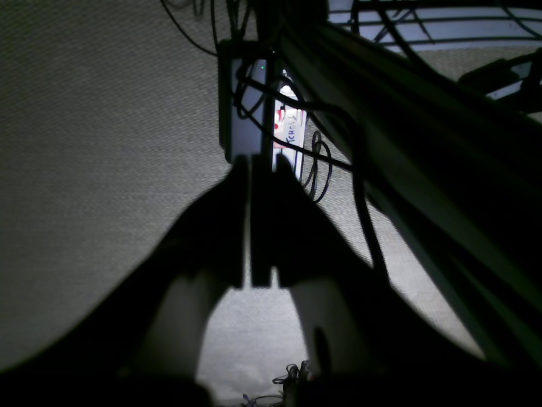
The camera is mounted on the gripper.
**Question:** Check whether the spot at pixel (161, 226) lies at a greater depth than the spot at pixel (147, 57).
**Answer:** Yes

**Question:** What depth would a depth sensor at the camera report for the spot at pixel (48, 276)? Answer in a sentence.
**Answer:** The range from the camera to the spot at pixel (48, 276) is 82.0 centimeters.

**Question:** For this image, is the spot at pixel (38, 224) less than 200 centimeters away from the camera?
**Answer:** Yes

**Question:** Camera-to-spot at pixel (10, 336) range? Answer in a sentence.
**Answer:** The range from the camera to the spot at pixel (10, 336) is 95.0 centimeters.

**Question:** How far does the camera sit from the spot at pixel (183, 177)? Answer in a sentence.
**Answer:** The depth at the spot at pixel (183, 177) is 69.5 centimeters.

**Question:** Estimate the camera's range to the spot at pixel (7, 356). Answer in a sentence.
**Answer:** The estimated depth of the spot at pixel (7, 356) from the camera is 101.1 centimeters.

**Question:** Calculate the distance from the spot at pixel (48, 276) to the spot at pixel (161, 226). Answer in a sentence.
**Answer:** The straight-line distance between the spot at pixel (48, 276) and the spot at pixel (161, 226) is 37.0 centimeters.

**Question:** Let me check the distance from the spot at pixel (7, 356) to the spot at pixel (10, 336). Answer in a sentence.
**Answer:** The spot at pixel (10, 336) lies at a distance from the spot at pixel (7, 356) of about 13.3 centimeters.

